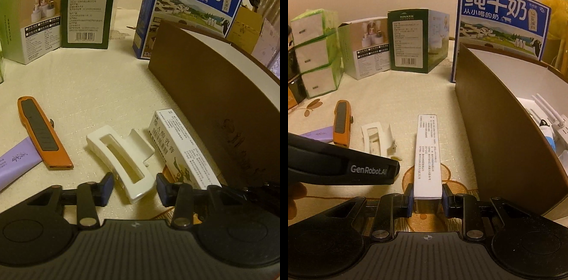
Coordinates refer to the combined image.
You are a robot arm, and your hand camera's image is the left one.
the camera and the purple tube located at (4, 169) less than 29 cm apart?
yes
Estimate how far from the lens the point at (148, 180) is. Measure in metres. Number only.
0.152
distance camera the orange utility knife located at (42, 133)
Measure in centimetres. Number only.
16.5
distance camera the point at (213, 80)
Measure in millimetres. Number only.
184
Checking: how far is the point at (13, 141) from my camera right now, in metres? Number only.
0.166
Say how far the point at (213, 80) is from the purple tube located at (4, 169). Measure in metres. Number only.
0.274
